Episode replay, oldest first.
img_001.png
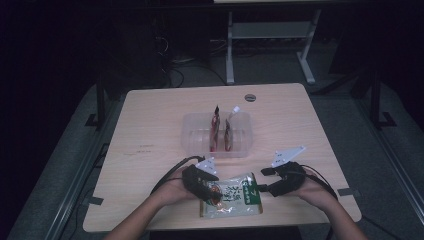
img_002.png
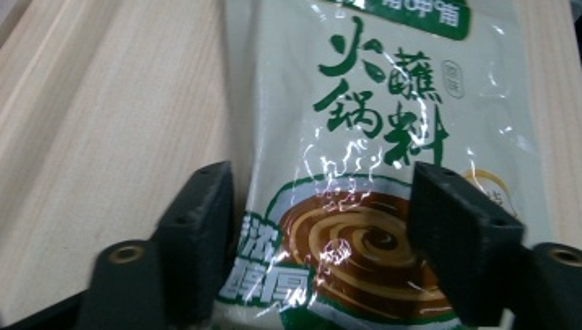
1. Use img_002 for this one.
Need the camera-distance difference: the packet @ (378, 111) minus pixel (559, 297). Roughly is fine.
7 cm
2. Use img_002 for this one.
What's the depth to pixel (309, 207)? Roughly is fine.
10 cm
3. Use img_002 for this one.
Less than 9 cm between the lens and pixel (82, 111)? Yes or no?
no
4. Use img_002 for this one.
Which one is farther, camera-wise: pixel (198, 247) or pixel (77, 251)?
pixel (77, 251)
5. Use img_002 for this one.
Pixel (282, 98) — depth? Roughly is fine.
12 cm
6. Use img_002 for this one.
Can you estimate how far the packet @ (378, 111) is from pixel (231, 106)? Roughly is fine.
5 cm
